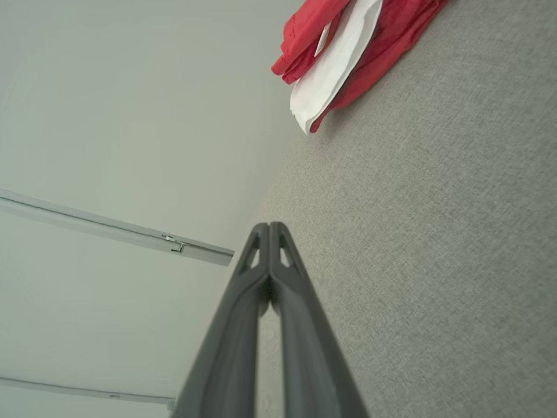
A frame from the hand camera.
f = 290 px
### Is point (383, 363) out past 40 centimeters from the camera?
nope

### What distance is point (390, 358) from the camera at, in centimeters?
approx. 17.5 centimeters

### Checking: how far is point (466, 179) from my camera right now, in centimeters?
approx. 16.0 centimeters

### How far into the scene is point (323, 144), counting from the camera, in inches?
approx. 12.1 inches

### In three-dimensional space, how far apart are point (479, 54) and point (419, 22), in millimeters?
approx. 66 millimeters

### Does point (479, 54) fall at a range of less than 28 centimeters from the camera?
yep

